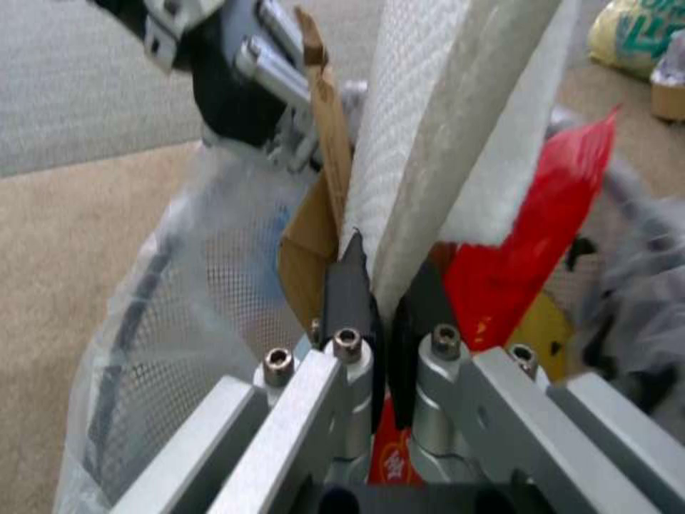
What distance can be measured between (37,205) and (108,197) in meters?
0.119

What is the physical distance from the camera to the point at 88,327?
0.467 metres

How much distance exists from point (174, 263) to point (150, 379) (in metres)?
0.040

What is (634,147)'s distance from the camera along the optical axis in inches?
28.92

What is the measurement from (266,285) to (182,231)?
5.4cm

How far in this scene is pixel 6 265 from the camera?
1.725 feet

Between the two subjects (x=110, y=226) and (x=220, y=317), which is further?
(x=110, y=226)

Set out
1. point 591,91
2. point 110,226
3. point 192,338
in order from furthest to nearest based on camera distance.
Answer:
point 591,91 → point 110,226 → point 192,338

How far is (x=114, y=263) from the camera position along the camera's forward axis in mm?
529

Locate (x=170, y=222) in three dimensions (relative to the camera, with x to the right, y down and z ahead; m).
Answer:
(-0.079, -0.012, 0.157)

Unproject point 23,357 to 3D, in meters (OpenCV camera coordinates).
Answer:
(-0.415, 0.098, 0.443)

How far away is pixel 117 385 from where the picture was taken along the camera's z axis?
0.454 ft

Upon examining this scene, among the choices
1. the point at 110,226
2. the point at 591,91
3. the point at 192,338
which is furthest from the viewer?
the point at 591,91

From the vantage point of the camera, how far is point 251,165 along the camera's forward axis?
6.92 inches

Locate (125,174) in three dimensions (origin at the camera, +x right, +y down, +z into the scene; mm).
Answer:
(-413, -117, 648)

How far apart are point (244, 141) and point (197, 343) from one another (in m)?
0.078

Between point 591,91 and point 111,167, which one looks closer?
point 111,167

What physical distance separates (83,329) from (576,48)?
4.105 feet

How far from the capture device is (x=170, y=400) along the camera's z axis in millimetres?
162

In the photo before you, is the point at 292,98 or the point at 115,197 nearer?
the point at 292,98

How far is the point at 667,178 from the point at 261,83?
86.6cm

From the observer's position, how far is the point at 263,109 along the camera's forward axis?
147mm

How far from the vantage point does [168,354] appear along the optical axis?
0.160 meters
